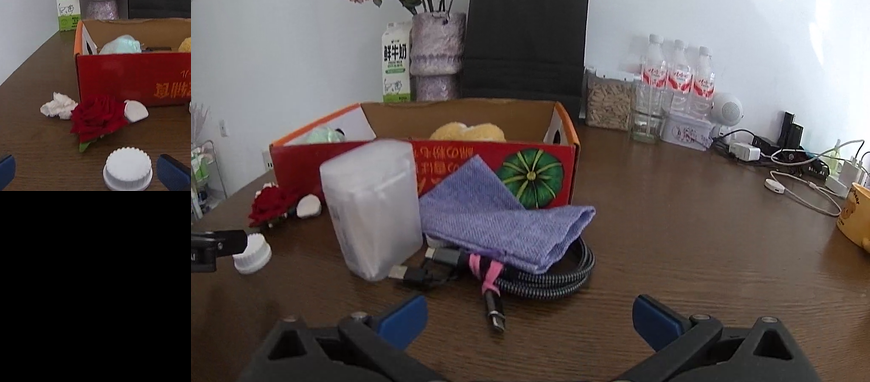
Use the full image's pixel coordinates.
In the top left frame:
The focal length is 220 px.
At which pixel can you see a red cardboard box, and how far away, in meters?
(177, 78), 0.244 meters

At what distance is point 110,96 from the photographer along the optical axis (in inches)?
9.92

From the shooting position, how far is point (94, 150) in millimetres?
208

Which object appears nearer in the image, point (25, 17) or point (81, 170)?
point (81, 170)

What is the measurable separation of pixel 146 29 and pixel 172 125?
0.269 metres

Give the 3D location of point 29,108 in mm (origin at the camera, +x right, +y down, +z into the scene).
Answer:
(-87, 16, 282)

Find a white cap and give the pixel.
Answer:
(128, 174)

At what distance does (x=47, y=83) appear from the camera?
346 millimetres

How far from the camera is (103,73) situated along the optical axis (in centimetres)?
23.8

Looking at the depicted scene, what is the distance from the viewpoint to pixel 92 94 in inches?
9.89

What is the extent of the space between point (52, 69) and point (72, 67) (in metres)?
0.038

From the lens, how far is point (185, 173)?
102 mm

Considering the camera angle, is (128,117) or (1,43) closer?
(128,117)

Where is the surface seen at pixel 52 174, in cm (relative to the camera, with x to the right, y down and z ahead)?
(-3.8, 6.9, 18.4)

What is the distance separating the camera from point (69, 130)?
236mm

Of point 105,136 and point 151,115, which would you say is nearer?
point 105,136

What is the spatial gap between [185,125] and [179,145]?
0.035 metres

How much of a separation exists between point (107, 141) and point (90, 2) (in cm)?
52.1

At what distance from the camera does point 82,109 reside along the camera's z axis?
21.7cm
